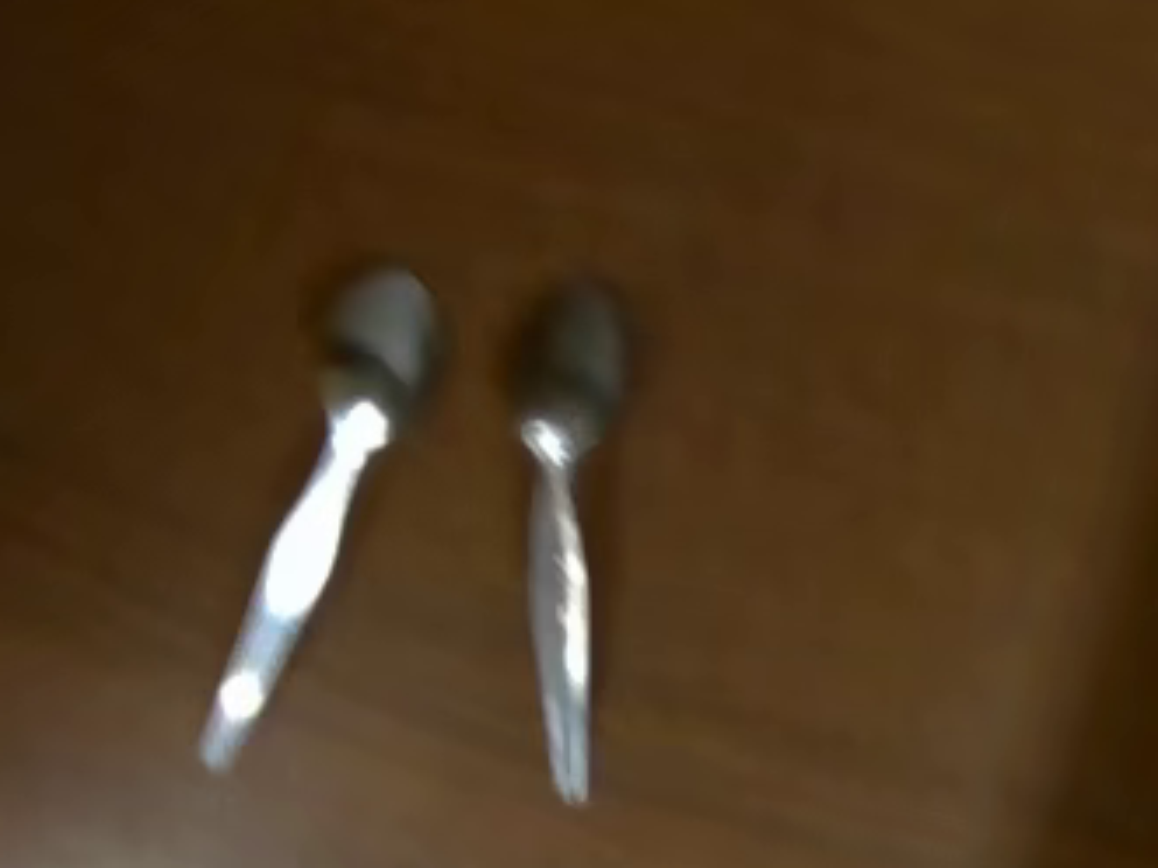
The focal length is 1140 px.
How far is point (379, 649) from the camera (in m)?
0.293
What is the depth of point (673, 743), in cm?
29.0
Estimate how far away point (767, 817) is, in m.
0.290
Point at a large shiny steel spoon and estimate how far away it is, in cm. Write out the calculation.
Location: (579, 330)
Edges: (543, 716), (581, 284)
Span in the image = sqrt((581 - 543)^2 + (716 - 284)^2) = 434 px
Actual span ≈ 10.9 cm
Depth = focal length * actual span / span in the image = 1140 * 10.9 / 434 = 28.6 cm
